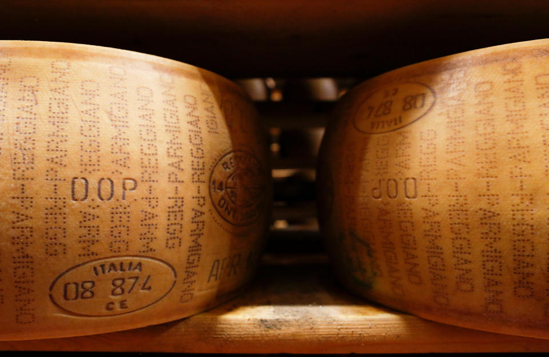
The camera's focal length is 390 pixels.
Query: Determine whether the circular seal stamp at (238,187) is narrower than 4 cm. Write 1 for yes and 0 for no.
Result: 0
Query: Estimate the physical length of the oval stamp at (112,285) from the picture. (Unit: cm)
Result: 9.5 cm.
Query: Distance of the circular seal stamp at (238,187) from the lens, in cm?
Result: 34.7 cm.
Query: How far from the camera would you say the oval stamp at (112,285) is, in cm?
Result: 28.9 cm.
